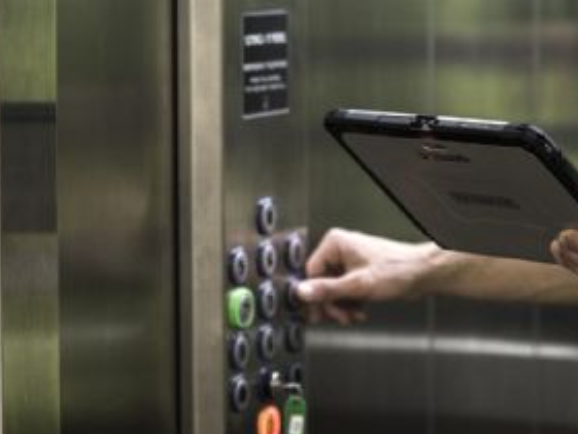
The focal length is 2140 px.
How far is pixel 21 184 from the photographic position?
2.41 m

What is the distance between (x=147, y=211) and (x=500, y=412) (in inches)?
38.9

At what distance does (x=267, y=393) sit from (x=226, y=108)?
0.38 m

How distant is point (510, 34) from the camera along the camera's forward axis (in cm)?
329

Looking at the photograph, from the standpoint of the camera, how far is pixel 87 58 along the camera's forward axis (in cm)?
247

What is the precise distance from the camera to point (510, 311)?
3.38m

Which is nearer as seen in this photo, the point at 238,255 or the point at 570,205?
the point at 570,205

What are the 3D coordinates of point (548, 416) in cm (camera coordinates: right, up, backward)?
(42, -32, -349)

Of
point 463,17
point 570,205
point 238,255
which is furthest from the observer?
point 463,17

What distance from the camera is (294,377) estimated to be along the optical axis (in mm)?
2779

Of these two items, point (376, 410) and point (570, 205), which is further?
point (376, 410)

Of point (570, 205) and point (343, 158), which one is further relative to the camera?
point (343, 158)

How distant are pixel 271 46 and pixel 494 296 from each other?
1.41 ft

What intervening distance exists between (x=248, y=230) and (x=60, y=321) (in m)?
0.30

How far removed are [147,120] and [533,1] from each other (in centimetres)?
97

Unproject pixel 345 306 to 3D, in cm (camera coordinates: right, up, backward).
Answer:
(7, -12, -278)

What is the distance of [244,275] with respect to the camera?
2.65 metres

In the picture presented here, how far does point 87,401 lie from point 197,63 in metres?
0.42

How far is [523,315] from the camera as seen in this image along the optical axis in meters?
3.41

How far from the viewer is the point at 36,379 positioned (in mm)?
2459

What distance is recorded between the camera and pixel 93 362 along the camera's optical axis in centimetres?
254

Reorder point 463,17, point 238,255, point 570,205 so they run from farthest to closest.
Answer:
point 463,17 > point 238,255 > point 570,205

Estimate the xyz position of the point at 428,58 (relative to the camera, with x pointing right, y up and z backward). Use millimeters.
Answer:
(202, 229, -3094)
